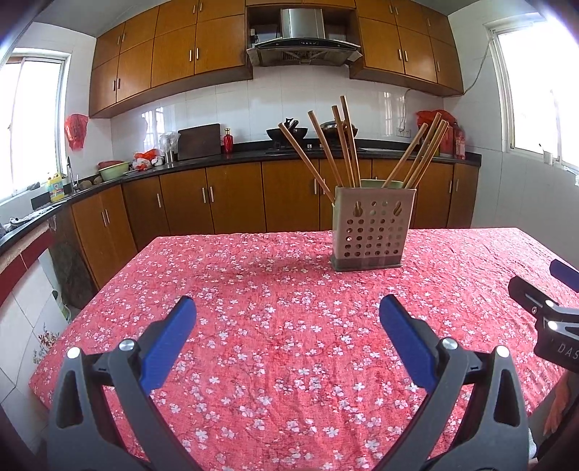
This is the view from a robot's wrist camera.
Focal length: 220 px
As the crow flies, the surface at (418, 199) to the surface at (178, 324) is 183.7 centimeters.
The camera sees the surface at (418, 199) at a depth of 153.8 centimeters.
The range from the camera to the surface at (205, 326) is 25.8 centimeters.
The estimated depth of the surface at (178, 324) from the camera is 8.9 centimeters.
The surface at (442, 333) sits 21.3 centimeters from the camera.
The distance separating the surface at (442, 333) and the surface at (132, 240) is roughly 200.9 centimeters.
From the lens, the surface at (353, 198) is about 31.5 centimeters away.
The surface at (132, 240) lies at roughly 153.5 centimeters from the camera.
